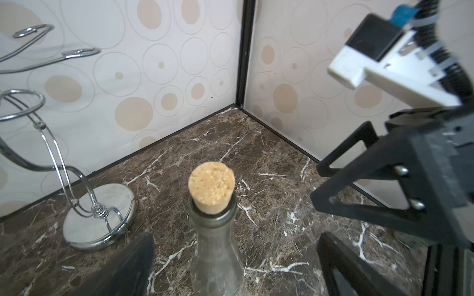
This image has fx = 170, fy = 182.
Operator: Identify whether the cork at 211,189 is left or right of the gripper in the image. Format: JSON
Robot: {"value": "left"}
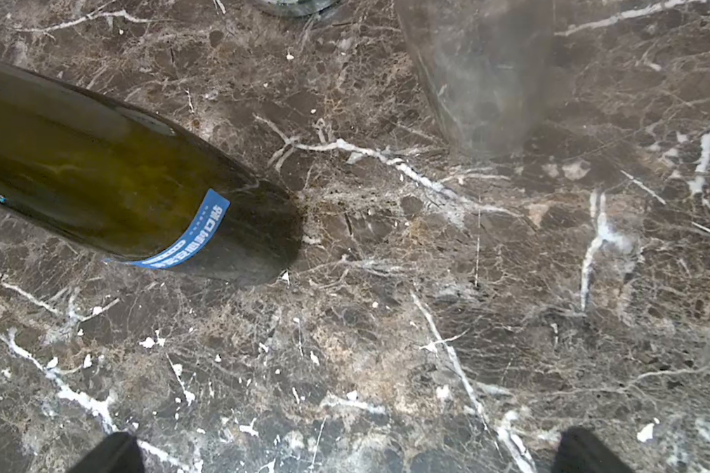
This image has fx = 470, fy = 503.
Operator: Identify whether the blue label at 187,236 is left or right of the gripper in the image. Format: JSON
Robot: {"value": "left"}
